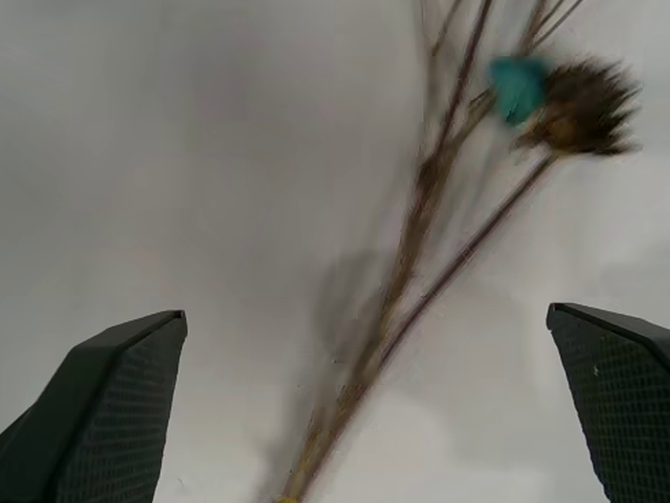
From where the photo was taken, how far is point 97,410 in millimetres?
65

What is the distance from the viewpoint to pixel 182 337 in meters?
0.103

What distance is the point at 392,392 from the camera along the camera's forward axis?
151mm

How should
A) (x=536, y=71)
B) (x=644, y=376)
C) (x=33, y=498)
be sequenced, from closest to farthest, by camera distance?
(x=33, y=498), (x=644, y=376), (x=536, y=71)

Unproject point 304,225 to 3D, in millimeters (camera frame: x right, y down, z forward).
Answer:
(-9, -8, 159)

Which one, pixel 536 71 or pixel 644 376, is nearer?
pixel 644 376

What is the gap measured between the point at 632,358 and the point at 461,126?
0.094m

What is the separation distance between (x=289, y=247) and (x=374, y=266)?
2.5 cm

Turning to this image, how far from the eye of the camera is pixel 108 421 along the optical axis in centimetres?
6.8

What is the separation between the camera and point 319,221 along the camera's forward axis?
15.9 centimetres

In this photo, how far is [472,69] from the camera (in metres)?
0.157

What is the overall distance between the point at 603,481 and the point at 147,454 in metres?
0.073

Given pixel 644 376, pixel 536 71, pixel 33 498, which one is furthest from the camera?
pixel 536 71

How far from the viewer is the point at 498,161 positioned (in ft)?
0.505

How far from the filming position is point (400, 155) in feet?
0.520

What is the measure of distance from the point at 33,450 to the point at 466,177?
0.127m

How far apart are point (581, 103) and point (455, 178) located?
37mm

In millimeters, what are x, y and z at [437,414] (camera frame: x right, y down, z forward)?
(29, 45, 149)

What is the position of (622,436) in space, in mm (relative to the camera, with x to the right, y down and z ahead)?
(44, 28, 81)

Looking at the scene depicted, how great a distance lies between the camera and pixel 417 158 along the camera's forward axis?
6.21 inches

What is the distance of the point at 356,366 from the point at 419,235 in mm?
42

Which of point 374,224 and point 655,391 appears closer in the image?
point 655,391

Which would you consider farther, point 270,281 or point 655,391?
point 270,281
